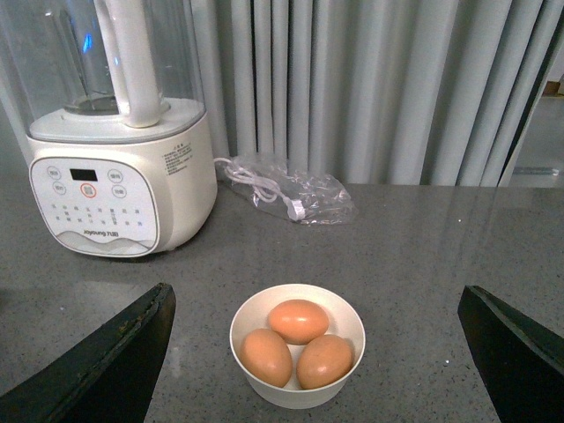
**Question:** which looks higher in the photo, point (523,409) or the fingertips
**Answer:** the fingertips

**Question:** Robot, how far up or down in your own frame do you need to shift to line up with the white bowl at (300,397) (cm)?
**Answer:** down 18.7 cm

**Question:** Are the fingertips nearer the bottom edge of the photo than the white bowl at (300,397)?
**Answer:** no

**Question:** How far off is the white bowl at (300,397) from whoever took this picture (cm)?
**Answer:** approx. 26.9 cm

